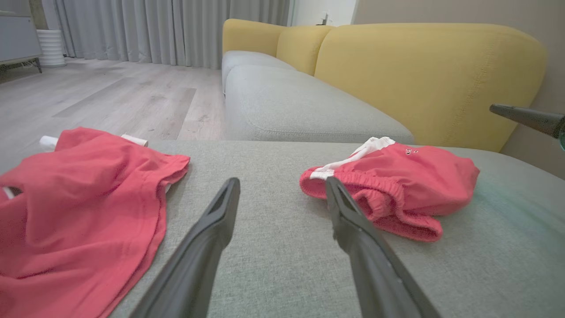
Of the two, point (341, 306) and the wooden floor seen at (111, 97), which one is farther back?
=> the wooden floor seen at (111, 97)
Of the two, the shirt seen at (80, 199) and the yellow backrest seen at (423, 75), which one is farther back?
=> the yellow backrest
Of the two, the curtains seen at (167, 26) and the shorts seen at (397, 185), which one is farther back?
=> the curtains
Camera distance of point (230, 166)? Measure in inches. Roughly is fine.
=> 11 inches
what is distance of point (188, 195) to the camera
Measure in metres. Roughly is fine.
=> 0.22 metres
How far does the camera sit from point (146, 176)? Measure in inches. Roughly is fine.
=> 7 inches
